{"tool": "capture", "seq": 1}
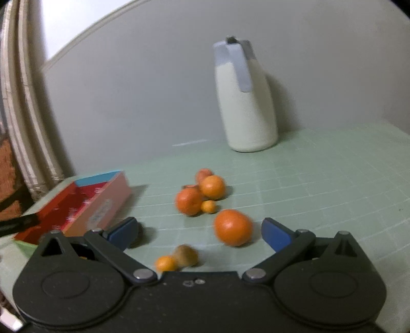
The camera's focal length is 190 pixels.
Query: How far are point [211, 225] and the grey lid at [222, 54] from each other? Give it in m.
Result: 0.343
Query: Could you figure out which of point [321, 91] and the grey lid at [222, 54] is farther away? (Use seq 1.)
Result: point [321, 91]
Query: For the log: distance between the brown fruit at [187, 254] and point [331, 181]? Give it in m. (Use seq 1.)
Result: 0.239
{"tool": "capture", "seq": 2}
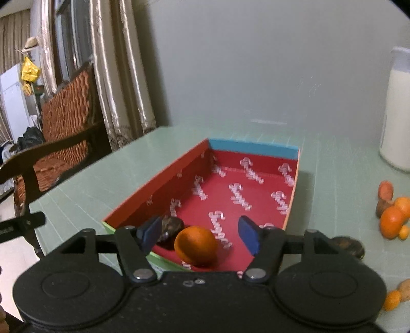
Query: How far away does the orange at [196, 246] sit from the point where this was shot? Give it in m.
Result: 0.162
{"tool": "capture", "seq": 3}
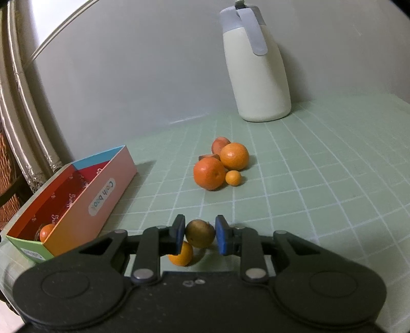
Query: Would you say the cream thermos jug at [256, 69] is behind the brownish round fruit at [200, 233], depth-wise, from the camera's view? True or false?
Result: True
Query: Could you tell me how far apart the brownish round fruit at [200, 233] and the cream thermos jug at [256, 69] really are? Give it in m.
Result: 0.330
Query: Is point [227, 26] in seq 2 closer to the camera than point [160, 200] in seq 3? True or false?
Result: False
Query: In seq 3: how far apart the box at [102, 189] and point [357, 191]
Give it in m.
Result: 0.321
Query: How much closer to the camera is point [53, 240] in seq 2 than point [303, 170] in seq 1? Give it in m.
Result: 0.076
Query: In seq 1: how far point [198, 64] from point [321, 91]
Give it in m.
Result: 0.363
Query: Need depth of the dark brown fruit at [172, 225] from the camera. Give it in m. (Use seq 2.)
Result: 0.203
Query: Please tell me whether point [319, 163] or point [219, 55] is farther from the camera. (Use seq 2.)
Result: point [219, 55]
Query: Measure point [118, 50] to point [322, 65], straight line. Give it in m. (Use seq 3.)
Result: 0.594
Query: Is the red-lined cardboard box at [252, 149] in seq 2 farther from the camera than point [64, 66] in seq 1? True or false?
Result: False
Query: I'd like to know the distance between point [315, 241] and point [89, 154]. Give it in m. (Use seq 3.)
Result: 0.784
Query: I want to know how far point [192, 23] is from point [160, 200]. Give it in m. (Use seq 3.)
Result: 0.455
